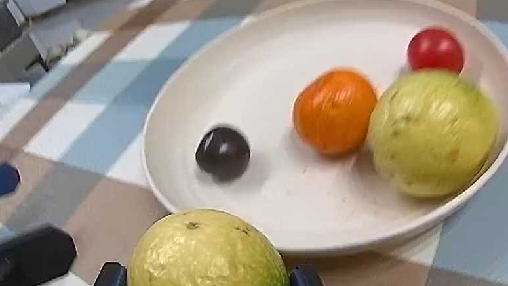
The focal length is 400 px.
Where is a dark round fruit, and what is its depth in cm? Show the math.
Location: (223, 153)
Edge pixels: (202, 138), (246, 167)
Size in pixels = sqrt((246 - 202)**2 + (167 - 138)**2) = 53 px
True size ~ 2.5 cm
Distance from the camera = focal length * true size / size in pixels = 400 * 2.5 / 53 = 18.9 cm
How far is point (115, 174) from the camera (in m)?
0.25
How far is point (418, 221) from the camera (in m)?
0.12
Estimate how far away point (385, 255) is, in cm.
14.4
